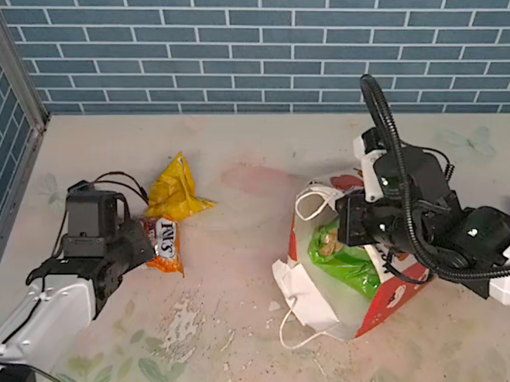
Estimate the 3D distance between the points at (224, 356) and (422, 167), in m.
0.498
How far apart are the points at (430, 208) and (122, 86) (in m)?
0.851
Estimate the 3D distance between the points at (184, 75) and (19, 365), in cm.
82.3
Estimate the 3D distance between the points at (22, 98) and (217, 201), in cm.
49.9
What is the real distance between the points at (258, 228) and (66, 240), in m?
0.422
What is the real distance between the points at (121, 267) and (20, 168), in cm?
59.2
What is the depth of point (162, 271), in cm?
93.9
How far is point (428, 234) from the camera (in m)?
0.602
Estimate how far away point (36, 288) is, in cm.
60.3
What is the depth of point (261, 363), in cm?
89.7
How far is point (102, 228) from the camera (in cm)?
72.2
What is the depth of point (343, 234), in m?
0.711
